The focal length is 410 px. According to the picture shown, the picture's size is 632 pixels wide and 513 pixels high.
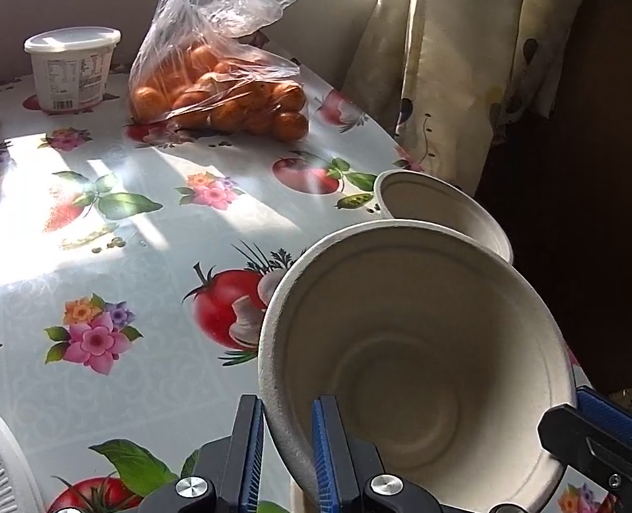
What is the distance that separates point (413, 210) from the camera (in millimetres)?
368

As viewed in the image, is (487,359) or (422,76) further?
(422,76)

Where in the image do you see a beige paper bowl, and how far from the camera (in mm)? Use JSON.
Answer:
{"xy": [412, 377], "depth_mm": 179}

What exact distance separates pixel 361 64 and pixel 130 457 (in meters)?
0.764

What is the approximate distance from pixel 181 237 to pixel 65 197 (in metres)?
0.112

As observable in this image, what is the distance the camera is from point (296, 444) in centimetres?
11.1

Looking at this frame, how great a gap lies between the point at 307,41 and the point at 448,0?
0.976 feet

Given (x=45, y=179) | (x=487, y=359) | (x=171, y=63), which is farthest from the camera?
(x=171, y=63)

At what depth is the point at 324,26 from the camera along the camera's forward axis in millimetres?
695

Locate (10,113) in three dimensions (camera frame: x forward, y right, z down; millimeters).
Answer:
(371, -367, -191)

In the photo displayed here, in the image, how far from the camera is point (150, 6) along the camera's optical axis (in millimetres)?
524

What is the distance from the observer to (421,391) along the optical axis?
0.581ft

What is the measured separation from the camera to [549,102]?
0.839 meters

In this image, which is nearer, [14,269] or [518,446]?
[518,446]

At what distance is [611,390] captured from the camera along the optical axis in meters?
0.769

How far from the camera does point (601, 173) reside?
0.769 meters

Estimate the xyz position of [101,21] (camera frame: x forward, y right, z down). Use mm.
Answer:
(496, -323, -386)

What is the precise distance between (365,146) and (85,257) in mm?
342

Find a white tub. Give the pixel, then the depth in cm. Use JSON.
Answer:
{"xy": [72, 67], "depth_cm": 35.7}
